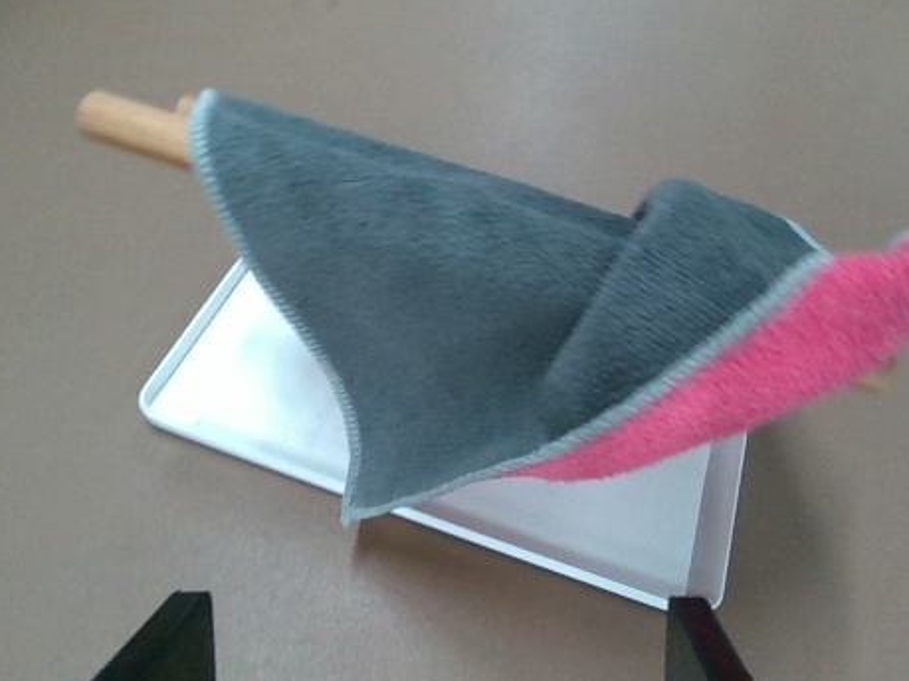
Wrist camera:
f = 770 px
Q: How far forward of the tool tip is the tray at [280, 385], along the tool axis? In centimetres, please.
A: Estimated 16.2 centimetres.
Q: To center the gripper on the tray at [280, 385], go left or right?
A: Left!
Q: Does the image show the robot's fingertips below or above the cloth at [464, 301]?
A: The robot's fingertips appear below the cloth at [464, 301] in the image.
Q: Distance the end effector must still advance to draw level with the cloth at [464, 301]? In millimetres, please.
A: 60 millimetres from the fingertips.
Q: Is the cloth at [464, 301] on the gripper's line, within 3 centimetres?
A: nope
